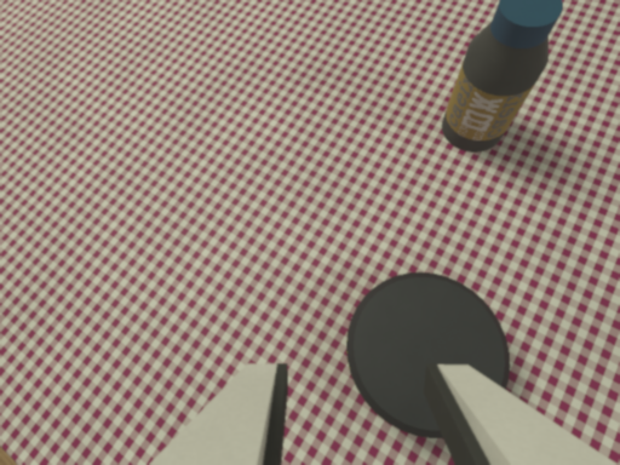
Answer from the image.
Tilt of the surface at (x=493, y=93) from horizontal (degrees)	89 degrees
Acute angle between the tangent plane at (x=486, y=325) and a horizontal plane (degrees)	1 degree
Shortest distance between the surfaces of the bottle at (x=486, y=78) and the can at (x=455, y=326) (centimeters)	10.6 cm
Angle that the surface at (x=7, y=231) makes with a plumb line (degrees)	90 degrees
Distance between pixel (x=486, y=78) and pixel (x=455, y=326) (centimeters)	14.0 cm
